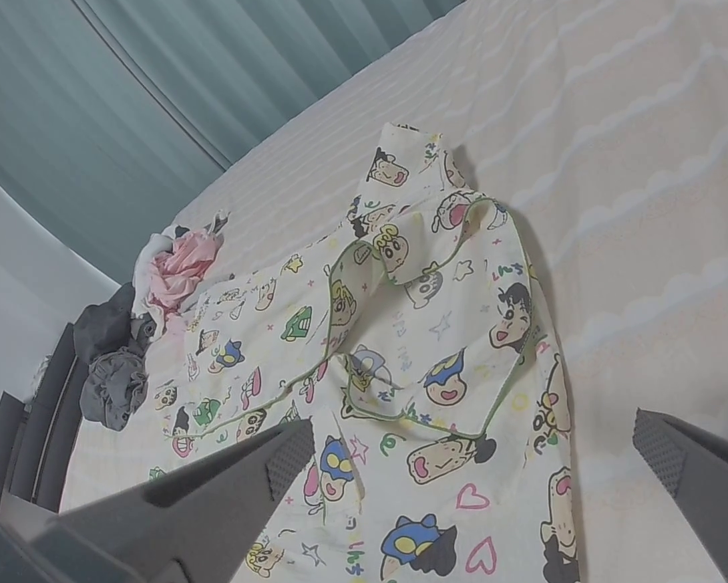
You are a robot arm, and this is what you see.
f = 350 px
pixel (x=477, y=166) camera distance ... 0.353 m
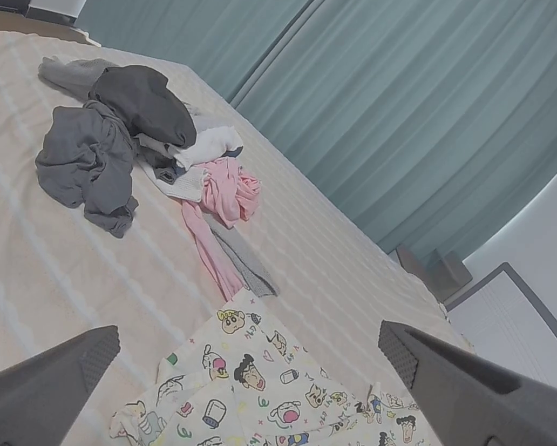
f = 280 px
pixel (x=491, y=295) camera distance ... 1.293 m
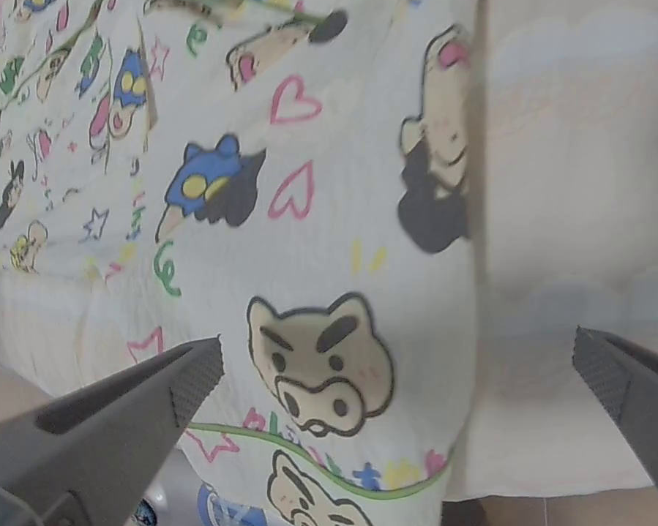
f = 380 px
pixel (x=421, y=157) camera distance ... 0.101 m
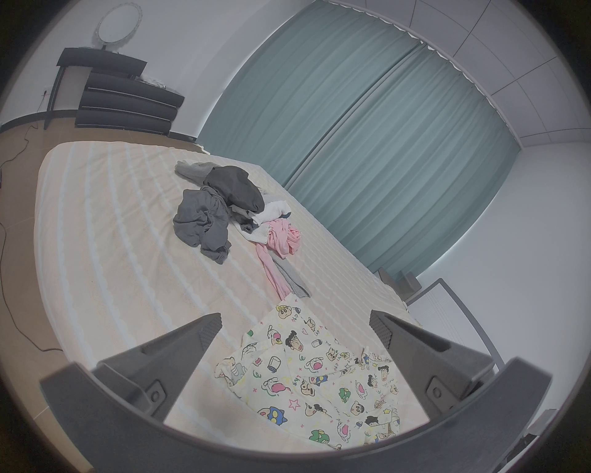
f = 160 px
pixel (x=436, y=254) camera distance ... 1.389 m
